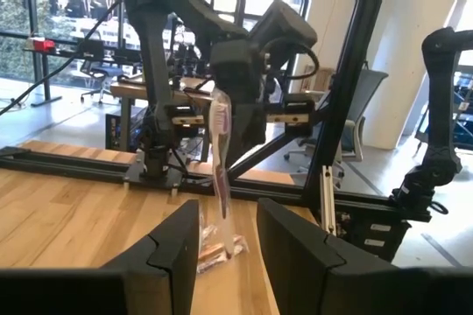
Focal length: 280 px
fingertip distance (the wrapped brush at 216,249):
0.376 meters.
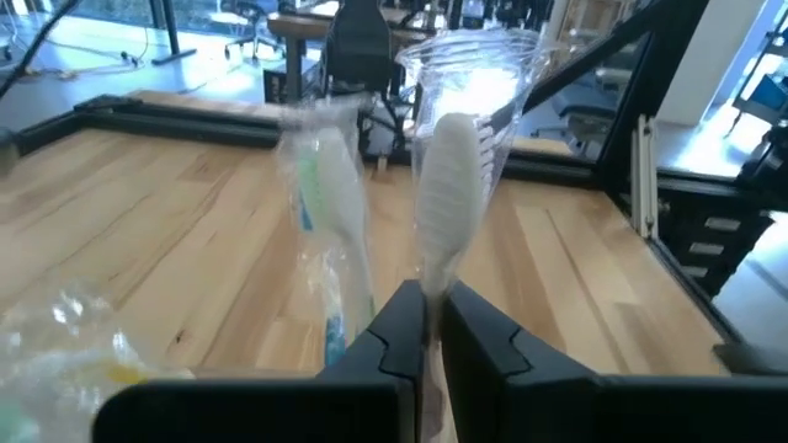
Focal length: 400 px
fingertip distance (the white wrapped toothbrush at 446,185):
0.033 meters.
